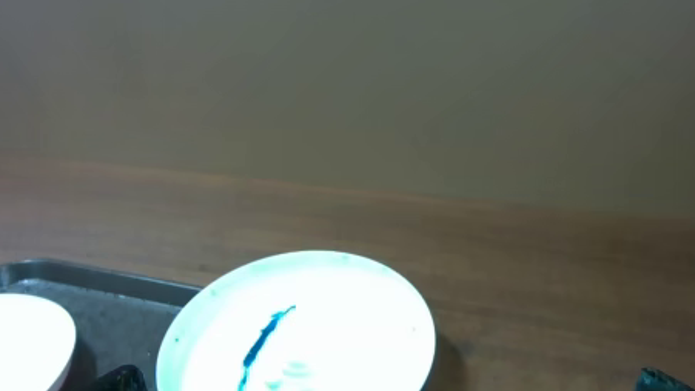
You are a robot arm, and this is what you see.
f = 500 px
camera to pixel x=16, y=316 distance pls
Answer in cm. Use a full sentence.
Measured from the camera, pixel x=16, y=316 is 39.8 centimeters away.

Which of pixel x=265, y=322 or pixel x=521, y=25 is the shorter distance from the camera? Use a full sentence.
Checking pixel x=265, y=322 against pixel x=521, y=25, the one with less depth is pixel x=265, y=322.

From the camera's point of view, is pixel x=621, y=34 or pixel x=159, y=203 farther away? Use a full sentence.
Of pixel x=159, y=203 and pixel x=621, y=34, the one sitting further away is pixel x=159, y=203.

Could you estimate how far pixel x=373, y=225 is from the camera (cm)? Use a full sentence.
Pixel x=373, y=225 has a depth from the camera of 55.9 centimeters.

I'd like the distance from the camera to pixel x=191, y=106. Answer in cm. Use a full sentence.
The camera is separated from pixel x=191, y=106 by 68.3 centimeters.

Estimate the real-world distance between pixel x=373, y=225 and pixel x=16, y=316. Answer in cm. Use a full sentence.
Measured in 3D, the distance from pixel x=373, y=225 to pixel x=16, y=316 is 32.9 centimeters.

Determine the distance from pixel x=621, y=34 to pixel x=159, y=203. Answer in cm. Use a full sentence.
Pixel x=159, y=203 lies at a distance from pixel x=621, y=34 of about 55.4 centimeters.

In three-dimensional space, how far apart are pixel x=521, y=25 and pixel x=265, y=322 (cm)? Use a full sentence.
Taking depth into account, pixel x=521, y=25 and pixel x=265, y=322 are 39.8 centimeters apart.

